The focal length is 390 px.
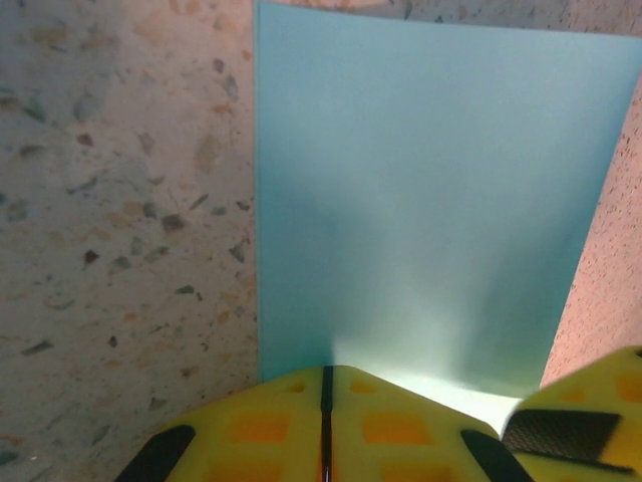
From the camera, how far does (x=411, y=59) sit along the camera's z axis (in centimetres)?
7.2

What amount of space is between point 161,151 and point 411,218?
0.055m

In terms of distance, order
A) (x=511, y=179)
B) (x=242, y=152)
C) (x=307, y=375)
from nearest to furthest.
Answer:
(x=242, y=152) → (x=307, y=375) → (x=511, y=179)

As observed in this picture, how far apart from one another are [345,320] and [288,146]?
0.043 metres

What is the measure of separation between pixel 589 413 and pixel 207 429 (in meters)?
0.080

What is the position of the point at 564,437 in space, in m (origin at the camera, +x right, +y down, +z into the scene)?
(0.052, 0.042, 0.082)

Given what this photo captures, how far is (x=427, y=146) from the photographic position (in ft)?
0.267

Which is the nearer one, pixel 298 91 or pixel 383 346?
pixel 298 91

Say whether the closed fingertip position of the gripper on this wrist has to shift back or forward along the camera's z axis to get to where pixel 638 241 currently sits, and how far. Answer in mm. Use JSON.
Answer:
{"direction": "forward", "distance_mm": 151}

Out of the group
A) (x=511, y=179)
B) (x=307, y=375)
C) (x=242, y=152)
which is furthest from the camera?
(x=511, y=179)

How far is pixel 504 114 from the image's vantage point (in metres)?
0.091

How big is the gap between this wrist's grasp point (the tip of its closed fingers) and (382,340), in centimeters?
1.8

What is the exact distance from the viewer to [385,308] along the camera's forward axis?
0.310 ft

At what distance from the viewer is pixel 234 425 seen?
2.54 inches

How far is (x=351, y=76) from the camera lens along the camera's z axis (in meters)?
0.066

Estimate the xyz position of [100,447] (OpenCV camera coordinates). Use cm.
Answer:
(-3.6, 3.4, 6.4)

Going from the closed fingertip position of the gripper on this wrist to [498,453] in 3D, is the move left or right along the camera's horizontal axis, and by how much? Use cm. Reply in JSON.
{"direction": "right", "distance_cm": 2.4}

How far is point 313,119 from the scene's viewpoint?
0.066 m

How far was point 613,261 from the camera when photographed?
0.735 ft

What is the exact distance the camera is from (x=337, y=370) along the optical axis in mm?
85

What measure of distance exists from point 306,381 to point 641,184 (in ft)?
0.717

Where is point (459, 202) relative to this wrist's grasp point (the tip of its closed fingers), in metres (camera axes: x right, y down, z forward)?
(0.032, -0.043, 0.002)

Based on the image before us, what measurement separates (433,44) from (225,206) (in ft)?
0.163

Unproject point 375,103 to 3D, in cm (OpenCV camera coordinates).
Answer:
(1.0, -2.5, 7.1)

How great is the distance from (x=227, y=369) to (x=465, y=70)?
0.250ft

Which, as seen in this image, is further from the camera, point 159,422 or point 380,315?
point 380,315

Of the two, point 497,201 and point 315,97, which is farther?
point 497,201
